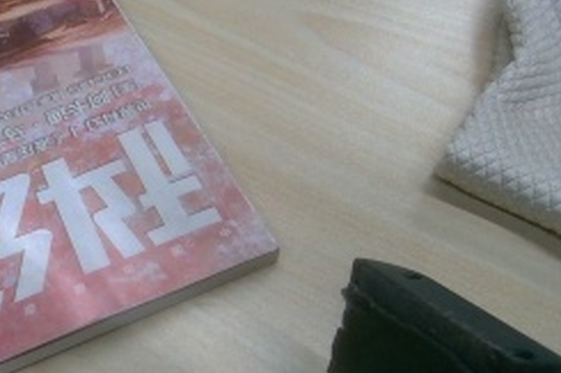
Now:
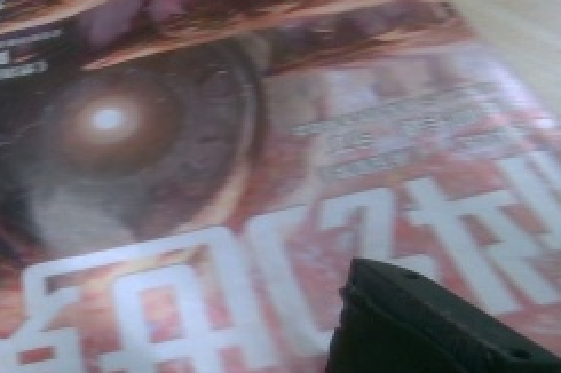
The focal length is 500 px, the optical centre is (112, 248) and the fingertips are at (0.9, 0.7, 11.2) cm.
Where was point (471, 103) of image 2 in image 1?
[108, 86]
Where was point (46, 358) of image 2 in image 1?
out of view
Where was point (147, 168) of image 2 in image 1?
out of view
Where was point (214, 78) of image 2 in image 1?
out of view
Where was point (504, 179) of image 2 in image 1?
[121, 151]
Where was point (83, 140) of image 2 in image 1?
out of view
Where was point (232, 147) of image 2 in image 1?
out of view
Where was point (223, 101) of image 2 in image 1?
out of view
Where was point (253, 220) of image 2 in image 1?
out of view
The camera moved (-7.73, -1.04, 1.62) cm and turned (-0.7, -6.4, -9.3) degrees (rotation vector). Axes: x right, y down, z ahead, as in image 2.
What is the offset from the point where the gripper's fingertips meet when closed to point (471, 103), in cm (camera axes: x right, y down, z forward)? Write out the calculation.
Same point in image 1: (108, 86)
Lens distortion: small
Without the rotation = (108, 86) rotated by (0.7, 6.4, 9.3) degrees = (191, 84)
Disparity in x = 191 - 471 = -280 px
Pixels from centre = 191 - 112 = 79 px
Depth = (focal length × move right - pixels from centre × move ahead) / disparity = (500 × (-7.73) - 79 × 1.62) / (-280) = (-3865 - 127.98) / (-280) = -3992.98 / (-280) = 14.3 cm
Right of the camera = (x - centre x) × depth / focal length = (471 - 112) × 14.3 / 500 = 10.3 cm
Down from the camera = (y - centre y) × depth / focal length = (103 - 248) × 14.3 / 500 = -4.1 cm
Offset = (right, down, depth) - fingertips = (10.3, -4.1, 14.3) - (0.9, 0.7, 11.2) = (9.4, -4.8, 3.1) cm
Is that point where the fingertips would close? no
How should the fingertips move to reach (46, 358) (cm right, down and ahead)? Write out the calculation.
Same point in image 1: out of view, so can't triangulate
Depth ≈ 12.2 cm
Right of the camera = (x - centre x) × depth / focal length = (46 - 112) × 12.2 / 500 = -1.6 cm
Down from the camera = (y - centre y) × depth / focal length = (358 - 248) × 12.2 / 500 = 2.7 cm
Offset = (right, down, depth) - fingertips = (-1.6, 2.7, 12.2) - (0.9, 0.7, 11.2) = (-2.5, 2.0, 1.0) cm
Is that point where the fingertips would close? no
